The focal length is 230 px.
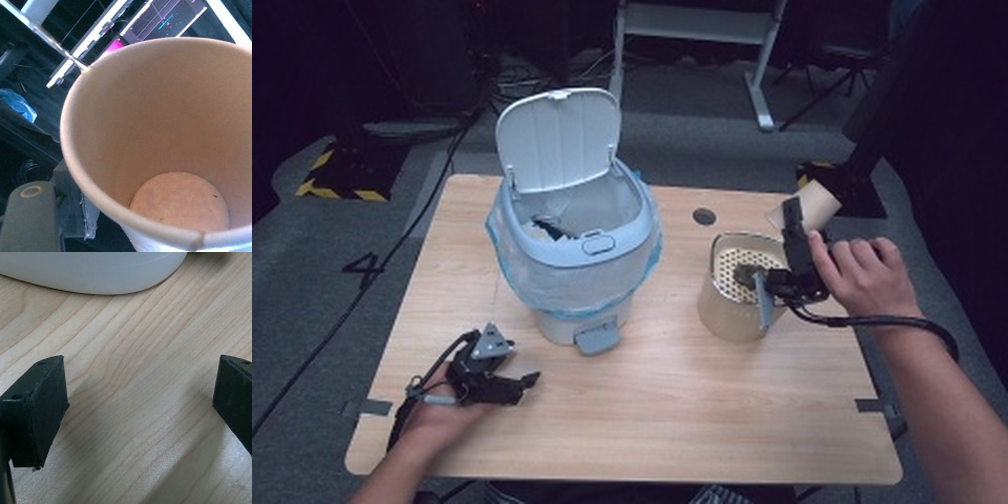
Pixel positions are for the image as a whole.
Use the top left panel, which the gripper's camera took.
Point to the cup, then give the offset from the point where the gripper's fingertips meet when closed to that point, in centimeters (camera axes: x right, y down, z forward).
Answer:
[186, 136], offset (1.2, 0.0, 2.0)

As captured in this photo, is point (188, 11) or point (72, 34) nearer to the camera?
point (188, 11)

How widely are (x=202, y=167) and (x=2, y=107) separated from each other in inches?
54.94

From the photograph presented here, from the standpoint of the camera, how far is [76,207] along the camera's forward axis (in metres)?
0.076

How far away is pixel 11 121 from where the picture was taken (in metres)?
1.273

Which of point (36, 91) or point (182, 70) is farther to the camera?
point (36, 91)

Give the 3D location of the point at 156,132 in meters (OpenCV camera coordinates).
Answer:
(0.018, 0.004, 0.127)

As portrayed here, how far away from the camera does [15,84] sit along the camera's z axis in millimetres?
2022

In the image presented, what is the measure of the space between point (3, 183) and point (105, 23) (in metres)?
1.097

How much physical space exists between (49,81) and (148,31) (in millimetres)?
841

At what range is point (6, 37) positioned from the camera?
78.27 inches

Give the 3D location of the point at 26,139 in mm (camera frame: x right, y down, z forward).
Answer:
(-506, 68, 1257)

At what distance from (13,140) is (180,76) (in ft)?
4.285

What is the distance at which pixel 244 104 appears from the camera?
0.281 feet

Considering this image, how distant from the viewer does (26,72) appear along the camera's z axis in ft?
6.797

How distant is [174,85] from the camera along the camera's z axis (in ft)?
0.327

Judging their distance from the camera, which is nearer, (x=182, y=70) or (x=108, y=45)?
(x=182, y=70)

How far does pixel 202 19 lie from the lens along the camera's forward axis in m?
1.758
